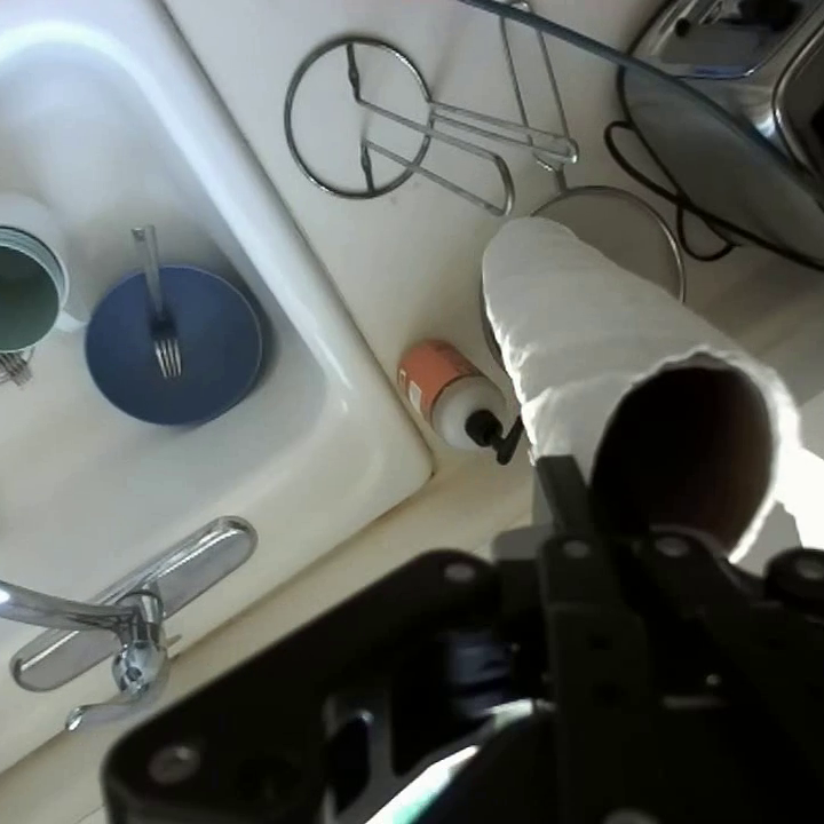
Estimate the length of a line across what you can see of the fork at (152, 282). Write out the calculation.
True size ≈ 16.0 cm
Edges: (140, 227), (173, 379)
Size in the image = √((173 − 140)² + (379 − 227)²) = 156 px
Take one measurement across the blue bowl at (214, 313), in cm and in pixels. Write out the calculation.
True size ≈ 17.1 cm
Edges: (85, 346), (263, 346)
Size in the image = 263 − 85 = 178 px
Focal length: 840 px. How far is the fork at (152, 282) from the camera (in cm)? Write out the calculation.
Depth = focal length × true size ÷ size in the image = 840 × 16.0 ÷ 156 = 86.2 cm
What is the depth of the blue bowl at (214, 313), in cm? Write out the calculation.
Depth = focal length × true size ÷ size in the image = 840 × 17.1 ÷ 178 = 80.7 cm
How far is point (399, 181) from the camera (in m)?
0.731
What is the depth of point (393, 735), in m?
0.113
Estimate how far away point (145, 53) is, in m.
0.606
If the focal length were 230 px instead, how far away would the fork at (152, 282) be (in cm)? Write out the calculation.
Depth = focal length × true size ÷ size in the image = 230 × 16.0 ÷ 156 = 23.6 cm
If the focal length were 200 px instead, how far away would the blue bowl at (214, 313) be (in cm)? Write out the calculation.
Depth = focal length × true size ÷ size in the image = 200 × 17.1 ÷ 178 = 19.2 cm
